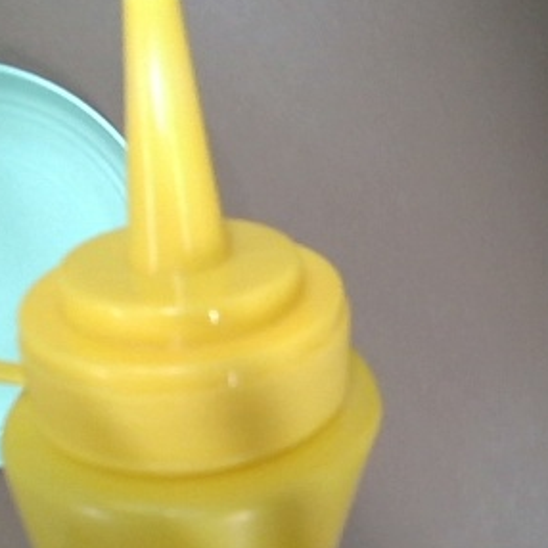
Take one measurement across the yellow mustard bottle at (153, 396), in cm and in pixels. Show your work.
Real size ≈ 3.9 cm
Edge pixels: (24, 358), (365, 461)
Size in pixels = √((365 - 24)² + (461 - 358)²) = 356 px
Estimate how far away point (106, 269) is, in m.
0.08
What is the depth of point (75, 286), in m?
0.07
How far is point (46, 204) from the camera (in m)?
0.37
